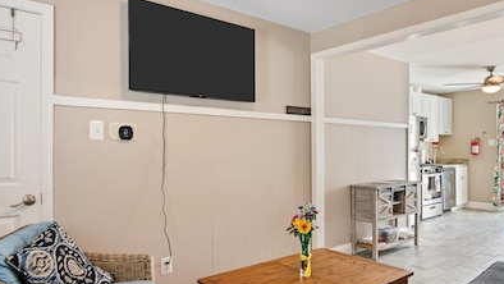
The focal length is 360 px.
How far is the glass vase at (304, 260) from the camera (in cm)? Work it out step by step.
Edge pixels: (305, 238), (305, 277)
True size ≈ 24.4 cm
Size in pixels = 277 - 238 = 39 px
Distance = focal length * true size / size in pixels = 360 * 24.4 / 39 = 225.2 cm
